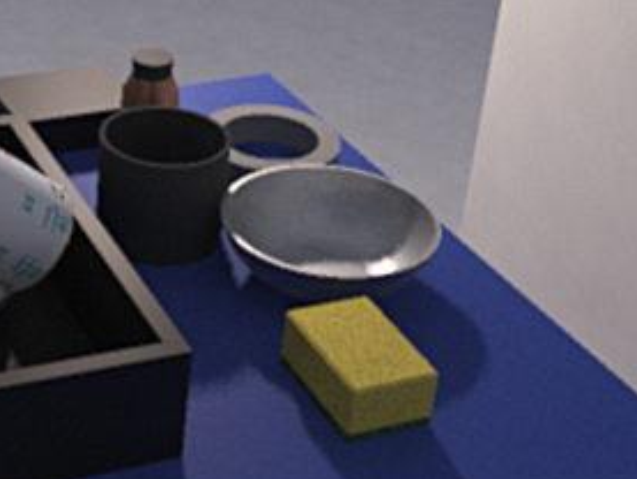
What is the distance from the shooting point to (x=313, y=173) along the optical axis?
120.9 centimetres

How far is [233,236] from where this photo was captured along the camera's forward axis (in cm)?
111.2

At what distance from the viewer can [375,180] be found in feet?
3.95

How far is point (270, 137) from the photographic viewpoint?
1330 mm

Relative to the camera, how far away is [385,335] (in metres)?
1.04

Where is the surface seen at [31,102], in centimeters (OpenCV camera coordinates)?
(-21.8, -10.4, 127.6)

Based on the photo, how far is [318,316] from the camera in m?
1.05

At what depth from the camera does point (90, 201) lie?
4.005ft

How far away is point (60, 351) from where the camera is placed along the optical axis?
1051 mm

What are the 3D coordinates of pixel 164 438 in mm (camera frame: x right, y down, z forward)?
(-88, 114, 965)

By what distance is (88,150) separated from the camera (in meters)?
1.29
